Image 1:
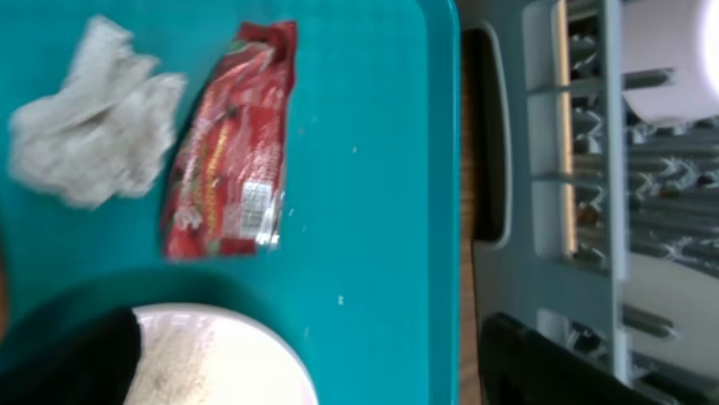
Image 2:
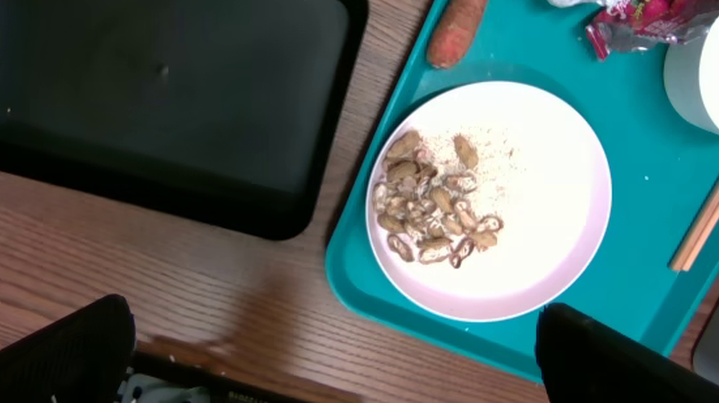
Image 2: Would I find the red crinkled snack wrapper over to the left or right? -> right
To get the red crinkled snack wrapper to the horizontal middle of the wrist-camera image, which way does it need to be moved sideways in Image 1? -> right
